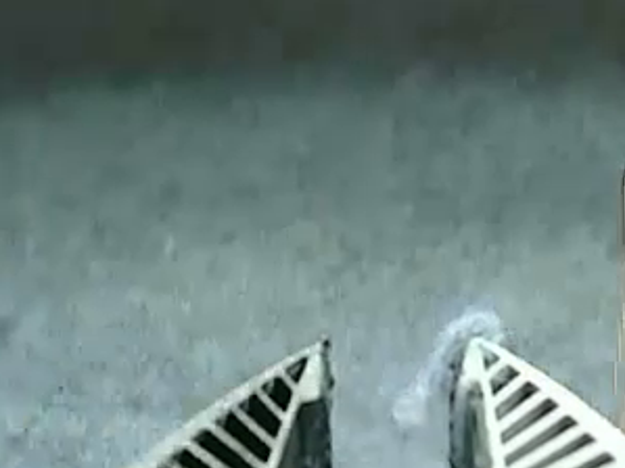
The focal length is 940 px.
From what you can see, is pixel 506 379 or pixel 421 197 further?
pixel 421 197

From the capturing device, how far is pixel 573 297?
0.36 meters

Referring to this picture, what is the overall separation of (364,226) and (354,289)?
33mm

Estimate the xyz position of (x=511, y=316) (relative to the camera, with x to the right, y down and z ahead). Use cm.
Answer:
(7.8, 3.2, 36.4)

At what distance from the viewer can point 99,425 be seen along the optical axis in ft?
1.20

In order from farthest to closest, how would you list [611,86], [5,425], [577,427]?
[611,86]
[5,425]
[577,427]

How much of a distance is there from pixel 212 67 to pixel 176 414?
7.84 inches

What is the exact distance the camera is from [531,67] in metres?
0.45

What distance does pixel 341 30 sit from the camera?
492mm

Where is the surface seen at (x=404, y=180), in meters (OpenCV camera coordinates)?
(0.041, -0.024, 0.419)

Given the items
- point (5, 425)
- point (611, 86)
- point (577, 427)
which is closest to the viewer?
point (577, 427)

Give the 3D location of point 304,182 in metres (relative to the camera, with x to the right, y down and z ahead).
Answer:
(-0.004, -0.023, 0.428)

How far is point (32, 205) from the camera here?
1.464 feet

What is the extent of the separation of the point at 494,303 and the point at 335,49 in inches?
7.02

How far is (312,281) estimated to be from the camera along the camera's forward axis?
39.2cm

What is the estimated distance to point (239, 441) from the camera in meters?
0.12

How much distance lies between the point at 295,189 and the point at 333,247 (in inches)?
1.55

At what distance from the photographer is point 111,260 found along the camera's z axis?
0.42 metres

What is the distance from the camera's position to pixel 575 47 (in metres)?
0.46

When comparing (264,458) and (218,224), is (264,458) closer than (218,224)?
Yes

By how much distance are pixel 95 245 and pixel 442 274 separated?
15.5 cm

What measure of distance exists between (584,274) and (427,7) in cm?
19.0
